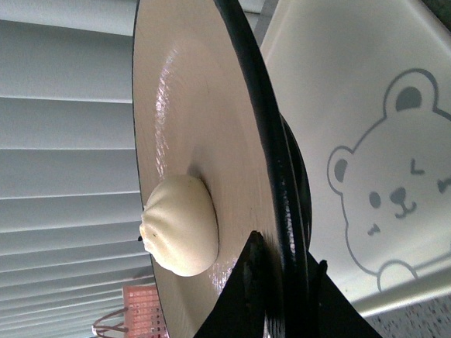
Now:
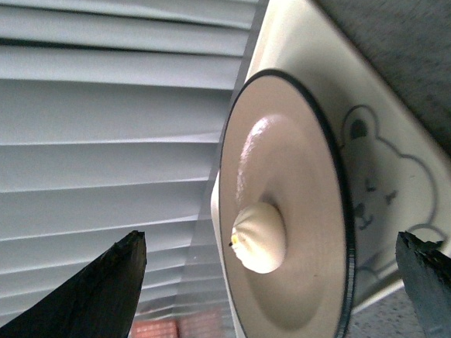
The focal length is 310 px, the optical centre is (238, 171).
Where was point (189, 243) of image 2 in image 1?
hidden
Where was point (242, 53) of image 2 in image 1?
[260, 9]
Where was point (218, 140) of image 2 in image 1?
hidden
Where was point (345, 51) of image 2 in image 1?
[403, 1]
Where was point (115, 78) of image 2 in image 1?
[115, 28]
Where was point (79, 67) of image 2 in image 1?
[74, 11]
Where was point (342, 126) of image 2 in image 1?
[386, 94]
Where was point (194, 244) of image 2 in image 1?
hidden
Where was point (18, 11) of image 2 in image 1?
out of view
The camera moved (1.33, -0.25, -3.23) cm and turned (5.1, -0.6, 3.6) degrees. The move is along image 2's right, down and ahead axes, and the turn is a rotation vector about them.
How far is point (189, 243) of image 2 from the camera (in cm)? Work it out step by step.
Same point in image 1: hidden, so can't triangulate
Depth by eye ≈ 83.3 cm
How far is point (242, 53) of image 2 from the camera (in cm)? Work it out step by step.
Same point in image 1: (260, 9)
Lens distortion: small
With the camera's turn undone = (260, 9) rotated by (-5.1, 0.6, -3.6) degrees = (253, 41)
Parallax in y = 41 − 53 = -12 px
Pixels from centre = 41 − 171 = -130 px
Depth = (focal length × move down − pixels from centre × move ahead) / parallax = (310 × (-0.25) − (-130) × (-3.23)) / (-12) = (-77.5 − 419.9) / (-12) = -497.4 / (-12) = 41.4 cm
